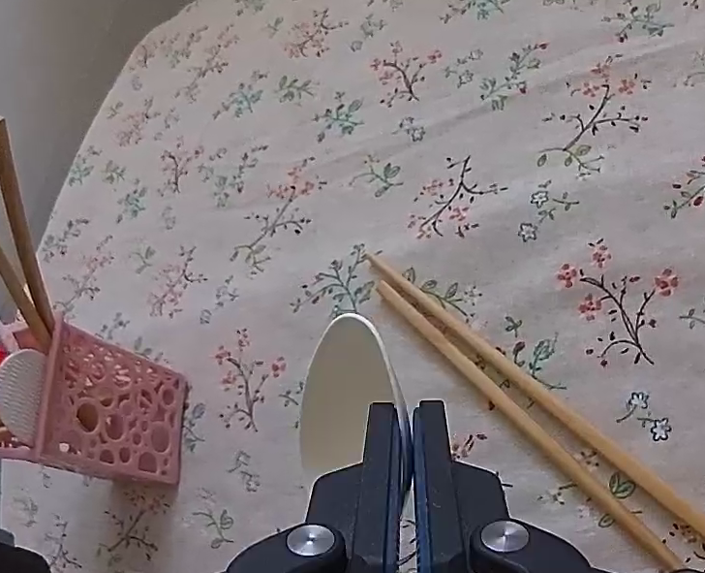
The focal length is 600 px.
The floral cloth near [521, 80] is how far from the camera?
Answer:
315 millimetres
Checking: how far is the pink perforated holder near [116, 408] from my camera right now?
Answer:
299 millimetres
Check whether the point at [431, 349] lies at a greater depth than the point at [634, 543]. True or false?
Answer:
true
